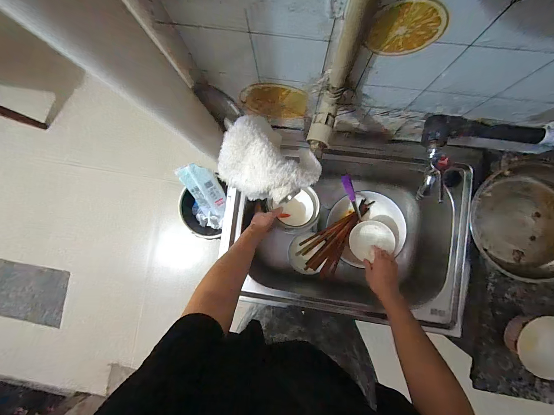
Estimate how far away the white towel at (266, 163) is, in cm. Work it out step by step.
Endpoints: (229, 127), (313, 184)
Physical span ≈ 13.7 cm
Apparent span = √((313 - 229)² + (184 - 127)²) = 102 px
Focal length ≈ 250 px
Depth = focal length × physical span / apparent span = 250 × 13.7 / 102 = 33.6 cm
